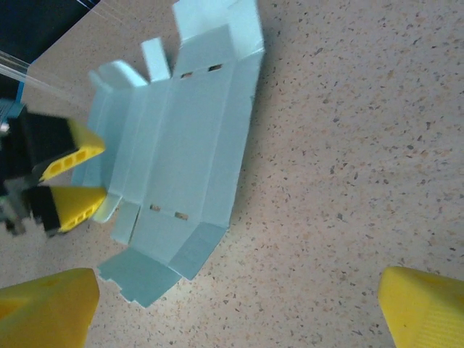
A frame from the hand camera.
The separation between the fingertips and the sheet @ <185, 138> measures 8.3 inches.
